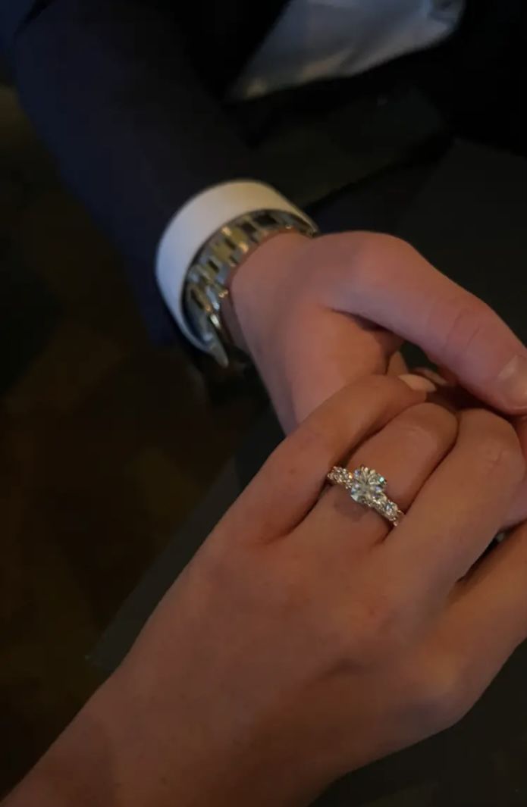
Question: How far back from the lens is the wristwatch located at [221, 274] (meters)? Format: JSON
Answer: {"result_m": 0.460}

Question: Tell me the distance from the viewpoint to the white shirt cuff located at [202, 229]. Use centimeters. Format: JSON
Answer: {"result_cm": 45.8}

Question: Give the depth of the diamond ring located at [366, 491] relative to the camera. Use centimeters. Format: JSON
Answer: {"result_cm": 35.2}

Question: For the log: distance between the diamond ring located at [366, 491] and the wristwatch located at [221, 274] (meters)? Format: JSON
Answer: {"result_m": 0.134}

